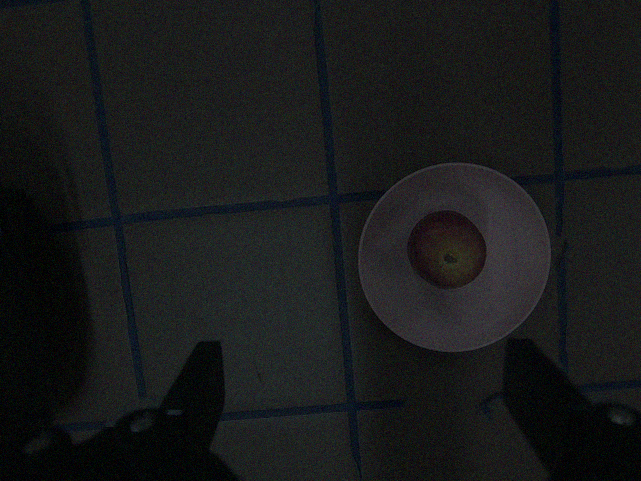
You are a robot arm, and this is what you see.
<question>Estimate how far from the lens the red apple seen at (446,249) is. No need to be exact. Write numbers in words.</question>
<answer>forty-four centimetres</answer>
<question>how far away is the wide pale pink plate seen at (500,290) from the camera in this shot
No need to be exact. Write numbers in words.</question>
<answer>fifty-one centimetres</answer>
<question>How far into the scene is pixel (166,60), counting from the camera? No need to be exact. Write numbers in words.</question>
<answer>forty-nine centimetres</answer>
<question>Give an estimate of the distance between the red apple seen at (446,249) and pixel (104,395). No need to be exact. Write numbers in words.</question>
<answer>forty-two centimetres</answer>
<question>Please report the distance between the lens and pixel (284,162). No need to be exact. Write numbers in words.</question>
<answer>fifty centimetres</answer>
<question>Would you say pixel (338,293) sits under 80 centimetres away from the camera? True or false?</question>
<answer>true</answer>
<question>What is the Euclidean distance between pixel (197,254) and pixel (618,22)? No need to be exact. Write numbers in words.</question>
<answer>fifty centimetres</answer>
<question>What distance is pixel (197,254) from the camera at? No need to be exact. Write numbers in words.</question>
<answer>fifty-two centimetres</answer>
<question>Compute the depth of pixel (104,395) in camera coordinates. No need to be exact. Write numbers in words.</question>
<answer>fifty-four centimetres</answer>
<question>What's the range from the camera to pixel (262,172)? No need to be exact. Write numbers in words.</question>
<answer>fifty-one centimetres</answer>
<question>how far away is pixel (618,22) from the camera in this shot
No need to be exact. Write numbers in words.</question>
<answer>forty-seven centimetres</answer>
